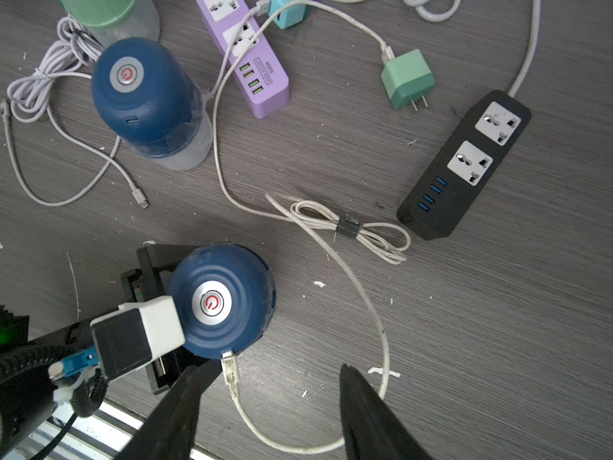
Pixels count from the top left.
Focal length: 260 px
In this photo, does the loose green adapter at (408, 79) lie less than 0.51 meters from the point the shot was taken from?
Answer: yes
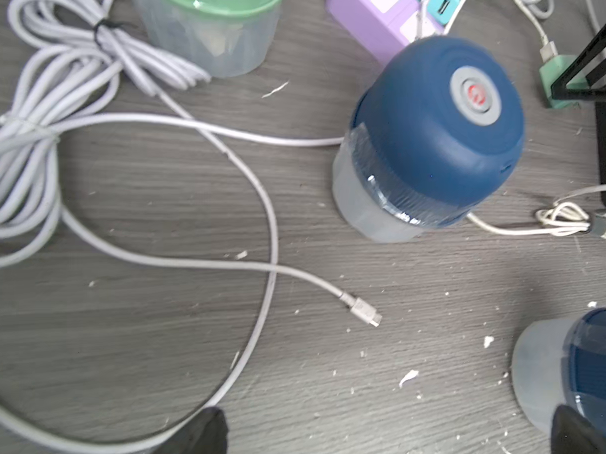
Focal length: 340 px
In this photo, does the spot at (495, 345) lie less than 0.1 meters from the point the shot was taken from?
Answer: no
